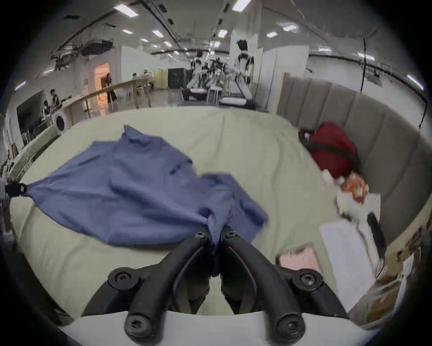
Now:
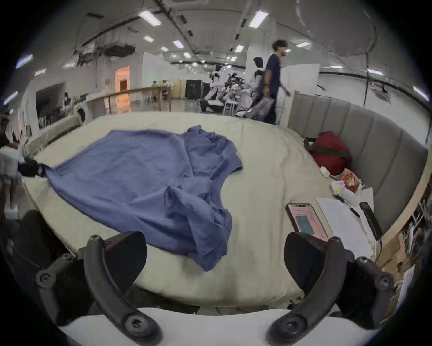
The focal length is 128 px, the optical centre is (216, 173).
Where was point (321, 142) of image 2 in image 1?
[321, 138]
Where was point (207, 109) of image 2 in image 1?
[190, 97]
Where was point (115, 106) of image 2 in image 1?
[96, 106]
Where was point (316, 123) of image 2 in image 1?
[312, 110]
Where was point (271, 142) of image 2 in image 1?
[260, 140]
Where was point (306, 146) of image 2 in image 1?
[302, 141]
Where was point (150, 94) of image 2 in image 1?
[131, 88]
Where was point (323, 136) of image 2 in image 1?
[323, 129]
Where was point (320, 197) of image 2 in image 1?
[323, 223]
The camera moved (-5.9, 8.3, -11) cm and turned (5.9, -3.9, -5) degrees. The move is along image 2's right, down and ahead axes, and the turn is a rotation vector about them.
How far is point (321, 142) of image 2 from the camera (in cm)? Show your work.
In image 1: (321, 138)
Lens distortion: too large to triangulate
Depth ~ 47.1 cm
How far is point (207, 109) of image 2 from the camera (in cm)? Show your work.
In image 1: (190, 97)
Lens distortion: too large to triangulate
Depth ~ 347.6 cm
